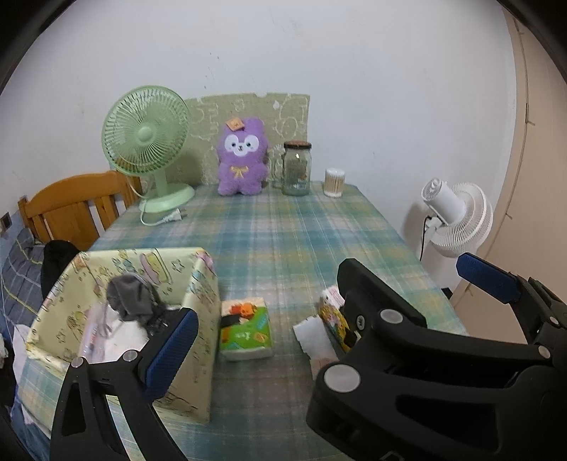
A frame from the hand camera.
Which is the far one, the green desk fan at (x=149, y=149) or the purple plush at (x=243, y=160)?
The purple plush, it's more distant.
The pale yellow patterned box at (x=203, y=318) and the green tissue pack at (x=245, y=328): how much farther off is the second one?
Close to 4.3 centimetres.
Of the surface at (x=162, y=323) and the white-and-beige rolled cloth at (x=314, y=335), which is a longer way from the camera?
The white-and-beige rolled cloth at (x=314, y=335) is more distant.
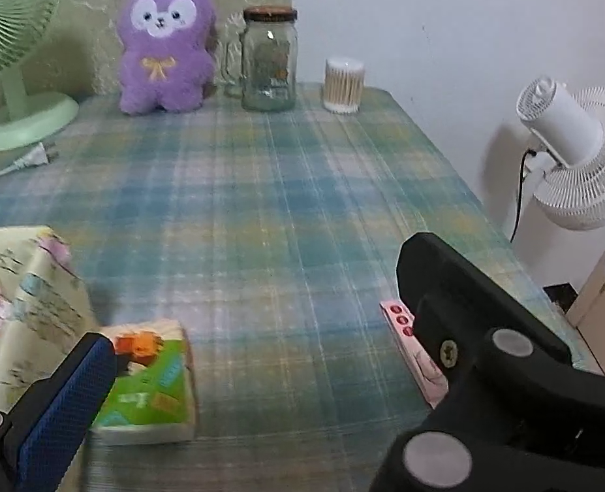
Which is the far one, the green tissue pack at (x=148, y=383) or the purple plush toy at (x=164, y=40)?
The purple plush toy, it's more distant.
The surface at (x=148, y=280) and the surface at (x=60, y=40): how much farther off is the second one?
Close to 20.8 centimetres.
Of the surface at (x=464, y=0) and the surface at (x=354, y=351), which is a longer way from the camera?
The surface at (x=464, y=0) is more distant.
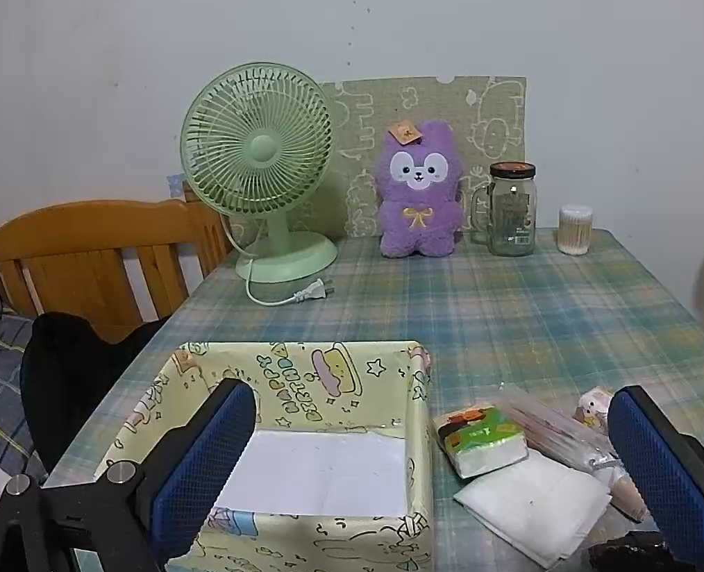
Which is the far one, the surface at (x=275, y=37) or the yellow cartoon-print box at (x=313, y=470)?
The surface at (x=275, y=37), it's more distant.
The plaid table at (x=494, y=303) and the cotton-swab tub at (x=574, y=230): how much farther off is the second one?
Close to 7.8 centimetres.
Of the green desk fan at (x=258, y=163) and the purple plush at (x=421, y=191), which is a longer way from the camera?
The purple plush is more distant.
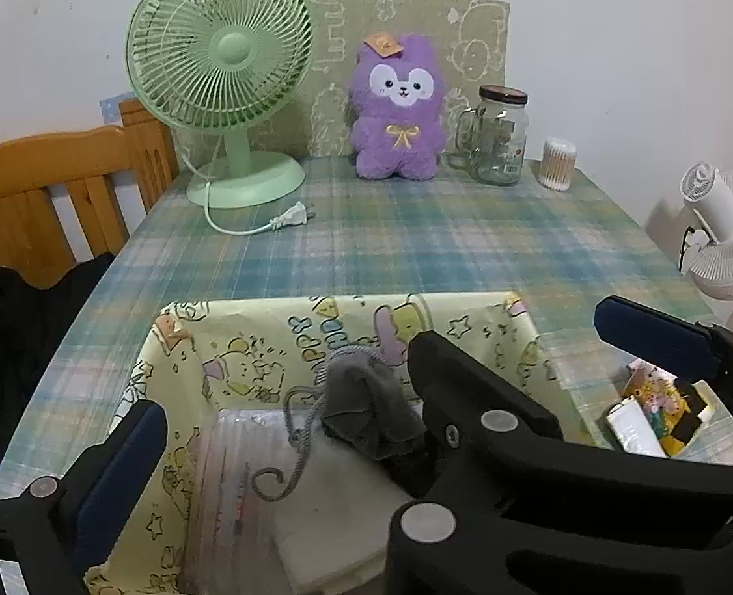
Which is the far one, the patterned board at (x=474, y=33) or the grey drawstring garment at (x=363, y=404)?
The patterned board, it's more distant.
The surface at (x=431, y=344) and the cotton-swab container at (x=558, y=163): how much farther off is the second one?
Close to 43.2 centimetres.
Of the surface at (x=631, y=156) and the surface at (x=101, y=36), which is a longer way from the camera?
The surface at (x=631, y=156) is more distant.
